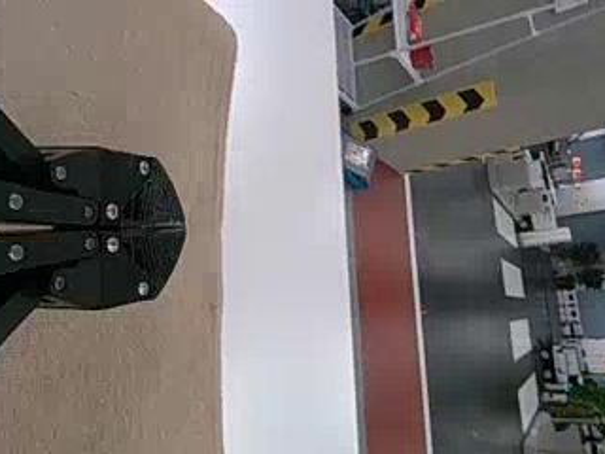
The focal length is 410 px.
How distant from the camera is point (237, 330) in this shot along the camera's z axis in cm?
33.6

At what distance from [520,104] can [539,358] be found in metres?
7.597

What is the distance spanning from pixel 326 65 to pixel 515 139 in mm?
2294

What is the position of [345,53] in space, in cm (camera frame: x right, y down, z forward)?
(24.4, -98.3, 231.2)

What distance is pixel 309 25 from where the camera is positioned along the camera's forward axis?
491 mm

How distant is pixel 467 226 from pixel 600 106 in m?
2.844

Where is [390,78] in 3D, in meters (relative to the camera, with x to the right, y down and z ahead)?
(0.486, -0.818, 2.232)

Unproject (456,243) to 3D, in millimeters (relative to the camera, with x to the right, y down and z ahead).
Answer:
(1633, 170, 4268)

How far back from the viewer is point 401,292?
2.928 metres

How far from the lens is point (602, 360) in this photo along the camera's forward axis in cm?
1100.7

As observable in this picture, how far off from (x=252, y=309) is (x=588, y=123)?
8.421 feet

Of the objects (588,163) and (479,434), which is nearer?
(479,434)

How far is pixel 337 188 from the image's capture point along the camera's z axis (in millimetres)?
490

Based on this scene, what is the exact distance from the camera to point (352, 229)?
241.3cm

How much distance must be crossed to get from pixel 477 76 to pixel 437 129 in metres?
0.366

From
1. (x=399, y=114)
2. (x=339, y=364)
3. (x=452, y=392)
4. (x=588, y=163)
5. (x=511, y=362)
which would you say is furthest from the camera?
(x=588, y=163)

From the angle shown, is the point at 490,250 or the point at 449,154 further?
the point at 490,250

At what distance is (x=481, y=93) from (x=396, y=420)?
2005mm

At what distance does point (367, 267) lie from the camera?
2541 mm

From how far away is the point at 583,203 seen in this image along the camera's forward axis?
11231 mm

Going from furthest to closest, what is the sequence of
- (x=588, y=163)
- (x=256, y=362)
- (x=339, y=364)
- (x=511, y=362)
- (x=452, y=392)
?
1. (x=588, y=163)
2. (x=511, y=362)
3. (x=452, y=392)
4. (x=339, y=364)
5. (x=256, y=362)

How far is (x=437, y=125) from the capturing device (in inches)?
87.77

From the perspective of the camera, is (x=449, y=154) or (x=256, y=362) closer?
(x=256, y=362)
